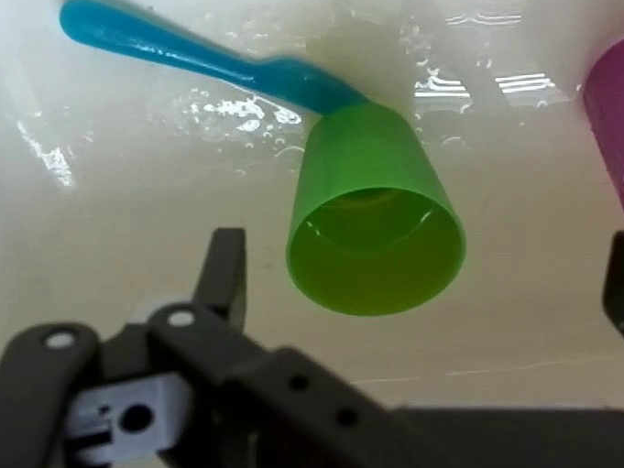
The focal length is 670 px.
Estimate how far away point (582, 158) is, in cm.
35.5
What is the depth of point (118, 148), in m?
0.357
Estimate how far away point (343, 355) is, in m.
0.436
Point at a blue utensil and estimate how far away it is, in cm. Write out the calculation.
Pixel: (164, 47)
Endpoints: (60, 12), (362, 101)
Size in the image = sqrt((362 - 60)^2 + (101 - 12)^2) = 315 px
Actual size ≈ 14.8 cm
Distance = focal length * actual size / size in the image = 670 * 14.8 / 315 = 31.5 cm
